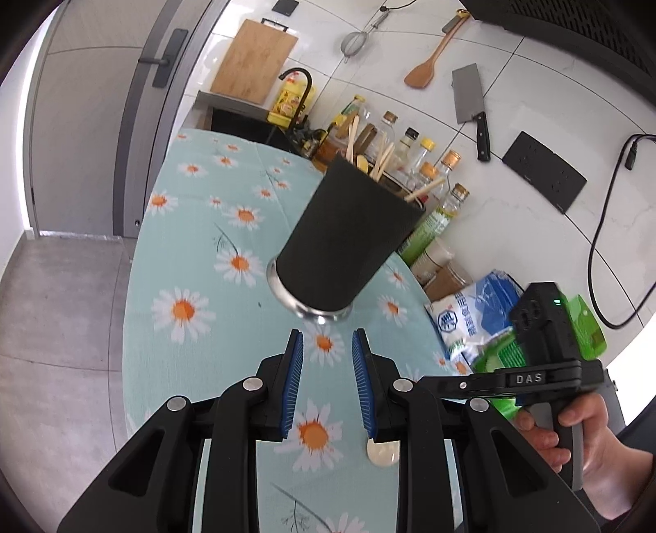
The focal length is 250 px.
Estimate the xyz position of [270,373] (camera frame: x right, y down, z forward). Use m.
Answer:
(-0.022, 0.037, 0.087)

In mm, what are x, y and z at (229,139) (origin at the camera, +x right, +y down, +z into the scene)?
(-267, -357, 567)

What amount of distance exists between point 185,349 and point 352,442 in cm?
16.8

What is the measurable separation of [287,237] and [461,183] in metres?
0.393

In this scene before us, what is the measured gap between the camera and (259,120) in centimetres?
91.3

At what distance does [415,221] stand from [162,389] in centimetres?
26.4

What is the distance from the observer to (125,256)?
1.067 metres

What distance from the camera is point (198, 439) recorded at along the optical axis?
6.2 cm

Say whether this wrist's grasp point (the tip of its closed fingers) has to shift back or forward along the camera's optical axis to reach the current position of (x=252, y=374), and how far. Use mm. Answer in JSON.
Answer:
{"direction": "forward", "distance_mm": 70}

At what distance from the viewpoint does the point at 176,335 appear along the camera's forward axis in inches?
7.27

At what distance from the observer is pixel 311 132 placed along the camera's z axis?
87.6 centimetres

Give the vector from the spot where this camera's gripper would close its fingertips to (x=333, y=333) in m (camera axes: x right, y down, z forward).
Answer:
(0.005, 0.033, 0.155)

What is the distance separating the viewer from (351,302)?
32.3 cm

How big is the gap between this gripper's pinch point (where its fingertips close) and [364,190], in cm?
12.9

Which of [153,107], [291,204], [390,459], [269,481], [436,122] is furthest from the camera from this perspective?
[153,107]

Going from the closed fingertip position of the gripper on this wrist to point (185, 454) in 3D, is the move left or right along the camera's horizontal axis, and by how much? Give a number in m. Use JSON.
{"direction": "left", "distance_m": 0.041}

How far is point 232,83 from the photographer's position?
30.72 inches

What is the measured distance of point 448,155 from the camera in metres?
0.449

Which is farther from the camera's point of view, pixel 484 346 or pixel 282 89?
pixel 282 89

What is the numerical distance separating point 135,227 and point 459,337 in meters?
1.543

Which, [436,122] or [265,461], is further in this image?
[436,122]

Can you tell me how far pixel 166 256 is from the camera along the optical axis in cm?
23.4

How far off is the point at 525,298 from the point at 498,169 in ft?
1.140

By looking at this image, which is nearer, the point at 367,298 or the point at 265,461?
the point at 265,461

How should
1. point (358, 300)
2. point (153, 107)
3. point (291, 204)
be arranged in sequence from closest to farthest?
point (358, 300) → point (291, 204) → point (153, 107)

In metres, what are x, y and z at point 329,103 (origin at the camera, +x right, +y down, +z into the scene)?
(-0.002, -0.736, 0.915)

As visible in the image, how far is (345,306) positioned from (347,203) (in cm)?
13.7
